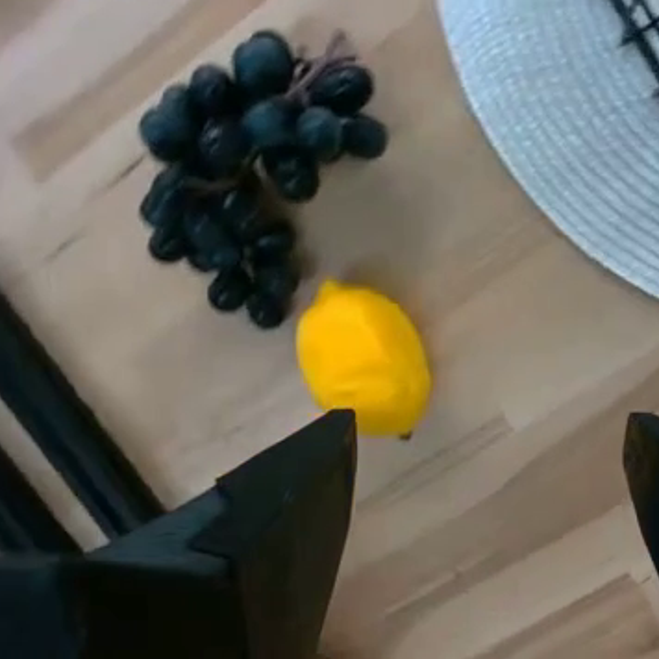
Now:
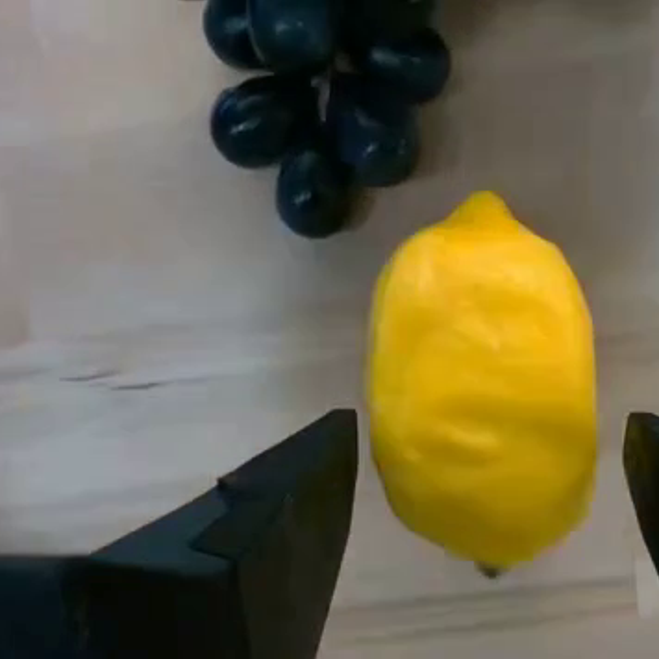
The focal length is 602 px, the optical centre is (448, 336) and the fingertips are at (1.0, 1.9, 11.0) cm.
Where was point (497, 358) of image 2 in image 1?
[344, 352]
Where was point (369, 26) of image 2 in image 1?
[250, 236]
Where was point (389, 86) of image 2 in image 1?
[271, 252]
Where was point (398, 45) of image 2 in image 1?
[268, 233]
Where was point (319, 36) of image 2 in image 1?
[233, 251]
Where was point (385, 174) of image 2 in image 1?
[288, 288]
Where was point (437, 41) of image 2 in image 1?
[282, 223]
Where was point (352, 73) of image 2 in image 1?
[253, 254]
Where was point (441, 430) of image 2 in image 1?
[337, 388]
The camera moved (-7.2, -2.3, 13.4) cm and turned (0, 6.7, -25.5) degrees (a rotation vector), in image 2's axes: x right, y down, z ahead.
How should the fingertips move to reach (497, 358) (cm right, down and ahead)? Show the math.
Match in image 1: (344, 352)
Lens distortion: small
Corrected for the turn = (344, 352) rotated by (0, -6.7, 25.5) degrees = (275, 289)
Parallax in x = 275 - 497 = -222 px
Pixels from centre = 275 - 448 = -173 px
Depth = (focal length · move right - pixels from centre · move ahead) / parallax = (602 · (-7.2) - (-173) · 13.4) / (-222) = (-4334.4 - (-2318.2)) / (-222) = -2016.2 / (-222) = 9.1 cm
Right of the camera = (x - centre x) · depth / focal length = (497 - 448) · 9.1 / 602 = 0.7 cm
Down from the camera = (y - centre y) · depth / focal length = (358 - 336) · 9.1 / 602 = 0.3 cm
From the fingertips = (right, down, depth) - fingertips = (0.7, 0.3, 9.1) - (1.0, 1.9, 11.0) = (-0.3, -1.6, -1.9) cm
If I closed now, would that point be between the fingertips? no
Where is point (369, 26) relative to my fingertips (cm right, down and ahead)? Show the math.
Match in image 1: (250, 236)
Lens distortion: small
Corrected for the turn = (250, 236) rotated by (0, -6.7, 25.5) degrees = (237, 137)
Parallax in x = 237 - 369 = -132 px
Pixels from centre = 237 - 448 = -211 px
Depth = (focal length · move right - pixels from centre · move ahead) / parallax = (602 · (-7.2) - (-211) · 13.4) / (-132) = (-4334.4 - (-2827.4)) / (-132) = -1507 / (-132) = 11.4 cm
Right of the camera = (x - centre x) · depth / focal length = (369 - 448) · 11.4 / 602 = -1.5 cm
Down from the camera = (y - centre y) · depth / focal length = (26 - 336) · 11.4 / 602 = -5.9 cm
From the fingertips = (right, down, depth) - fingertips = (-1.5, -5.9, 11.4) - (1.0, 1.9, 11.0) = (-2.5, -7.8, 0.4) cm
If I closed now, would that point be between the fingertips? no
